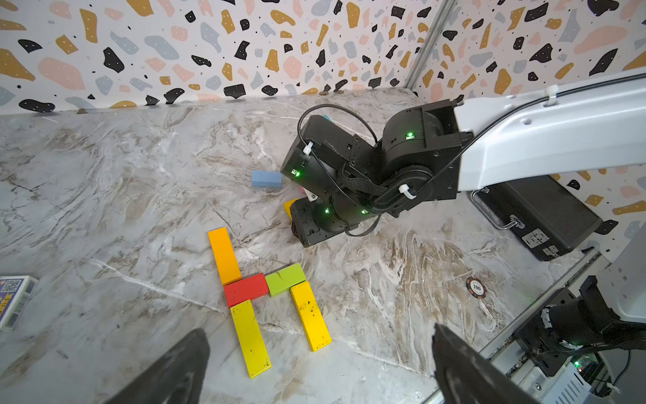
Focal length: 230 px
- Determine whether the green block at pixel (290, 275) is positioned to the right of the gripper in the frame. Reply YES or NO.
- NO
- distance gripper fingertips→the short yellow block at pixel (218, 236)?
- approximately 0.326 meters
- How much left-right adjustment before the fingers are lined up with the red block at pixel (250, 288)?
- left 0.104 meters
- Ignoring left-right and up-down, how far ahead of the fingers along the gripper's axis is the red block at pixel (250, 288)?
- approximately 0.193 meters
